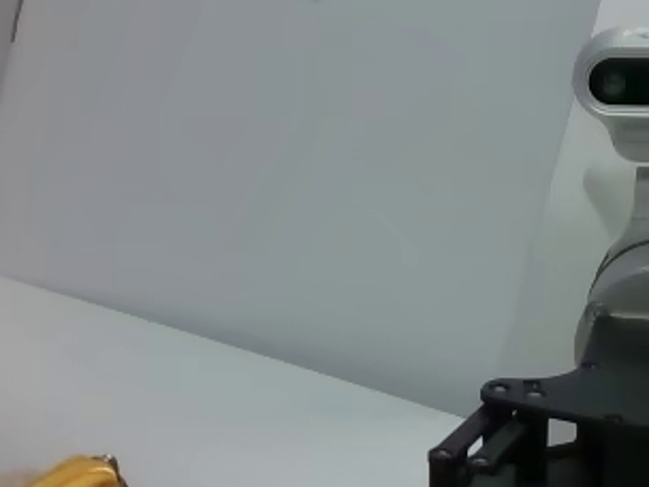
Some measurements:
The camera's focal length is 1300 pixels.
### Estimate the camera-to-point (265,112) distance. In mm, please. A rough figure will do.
921 millimeters.

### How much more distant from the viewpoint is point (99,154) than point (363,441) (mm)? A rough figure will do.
169 millimeters.

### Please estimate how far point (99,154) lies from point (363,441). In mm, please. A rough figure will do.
312 millimeters.

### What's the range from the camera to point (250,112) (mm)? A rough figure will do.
924 millimeters.

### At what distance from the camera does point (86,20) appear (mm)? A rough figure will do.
938 millimeters.

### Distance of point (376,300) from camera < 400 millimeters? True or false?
False.

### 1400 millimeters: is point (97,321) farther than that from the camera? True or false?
False.

